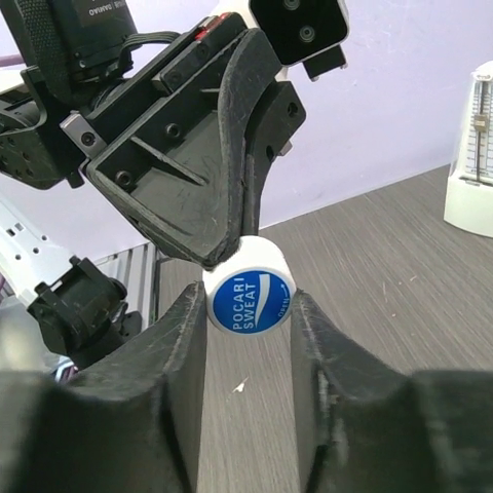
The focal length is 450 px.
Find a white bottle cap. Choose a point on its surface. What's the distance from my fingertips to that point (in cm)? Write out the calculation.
Where the fingertips would meet: at (250, 298), depth ≈ 14.9 cm
White bottle cap: at (249, 282), depth ≈ 13.5 cm
Forward = object depth - fingertip depth = 13.5 - 14.9 = -1.4 cm
Right of the fingertips ≈ 0.0 cm
Down from the fingertips ≈ -0.6 cm
Distance = sqrt(forward^2 + right^2 + down^2) = sqrt((-1.4)^2 + 0.0^2 + (-0.6)^2) = 1.5 cm
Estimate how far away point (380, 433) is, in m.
0.044
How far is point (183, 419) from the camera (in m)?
0.082
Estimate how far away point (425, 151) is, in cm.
82.1
